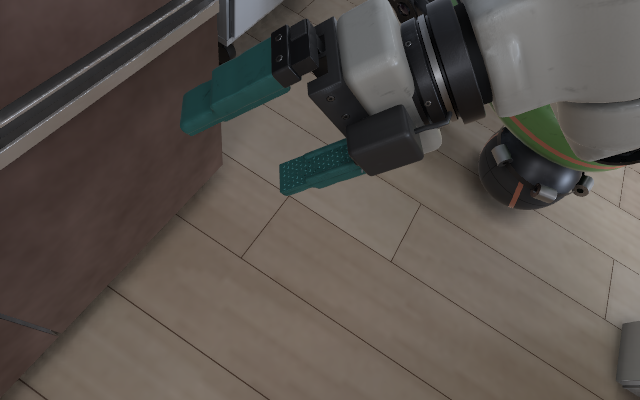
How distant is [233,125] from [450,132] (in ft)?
1.629

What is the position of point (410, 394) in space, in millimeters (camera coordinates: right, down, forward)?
(144, 309, 587)

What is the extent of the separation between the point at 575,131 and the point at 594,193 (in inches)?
32.50

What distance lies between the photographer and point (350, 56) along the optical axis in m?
0.185

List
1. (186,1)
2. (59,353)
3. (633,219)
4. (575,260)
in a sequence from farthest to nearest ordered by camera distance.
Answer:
1. (633,219)
2. (575,260)
3. (59,353)
4. (186,1)

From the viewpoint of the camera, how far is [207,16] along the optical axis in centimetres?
37.5

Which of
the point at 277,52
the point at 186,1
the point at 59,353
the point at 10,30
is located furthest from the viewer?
the point at 59,353

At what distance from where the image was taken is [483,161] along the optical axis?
740 mm

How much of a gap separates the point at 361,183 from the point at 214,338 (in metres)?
0.393

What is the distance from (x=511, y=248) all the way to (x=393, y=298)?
11.43 inches

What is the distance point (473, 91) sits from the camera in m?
0.184

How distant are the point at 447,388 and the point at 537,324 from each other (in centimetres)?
22.9

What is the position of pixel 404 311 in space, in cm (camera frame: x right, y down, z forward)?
(14.8, 19.5, 64.7)

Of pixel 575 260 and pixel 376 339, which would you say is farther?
pixel 575 260

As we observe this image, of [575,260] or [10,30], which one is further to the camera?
[575,260]

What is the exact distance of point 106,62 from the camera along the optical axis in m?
0.320

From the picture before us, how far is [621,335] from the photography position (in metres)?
0.714

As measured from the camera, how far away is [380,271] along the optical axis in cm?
67.1

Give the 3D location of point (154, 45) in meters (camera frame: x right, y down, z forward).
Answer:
(-0.149, -0.139, 0.332)

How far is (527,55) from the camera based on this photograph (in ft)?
0.580

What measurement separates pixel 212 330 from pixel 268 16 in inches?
29.29

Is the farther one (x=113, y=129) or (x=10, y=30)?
(x=113, y=129)

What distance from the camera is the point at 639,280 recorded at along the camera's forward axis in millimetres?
787
